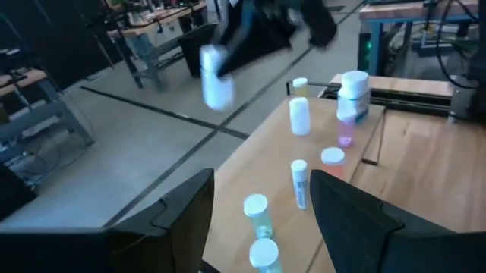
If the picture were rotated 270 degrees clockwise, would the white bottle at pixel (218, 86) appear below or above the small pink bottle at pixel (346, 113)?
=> below
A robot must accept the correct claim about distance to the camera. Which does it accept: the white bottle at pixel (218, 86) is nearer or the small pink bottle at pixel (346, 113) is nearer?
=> the white bottle is nearer
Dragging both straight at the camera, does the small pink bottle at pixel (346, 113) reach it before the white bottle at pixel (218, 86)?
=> no
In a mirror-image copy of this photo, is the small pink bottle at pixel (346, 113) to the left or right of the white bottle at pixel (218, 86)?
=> left
